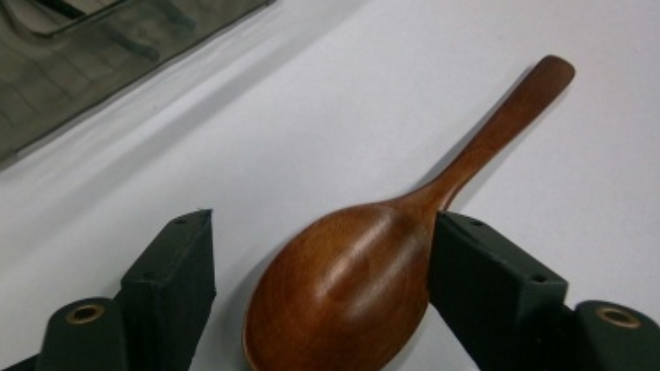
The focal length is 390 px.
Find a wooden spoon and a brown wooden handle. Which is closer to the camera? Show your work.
Wooden spoon: pixel (339, 297), depth ≈ 9.3 cm
Brown wooden handle: pixel (549, 77), depth ≈ 16.6 cm
Depths: 9.3 < 16.6
Closer: wooden spoon
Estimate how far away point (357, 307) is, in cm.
9.3
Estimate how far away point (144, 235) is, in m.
0.122
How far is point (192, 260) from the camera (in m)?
0.080
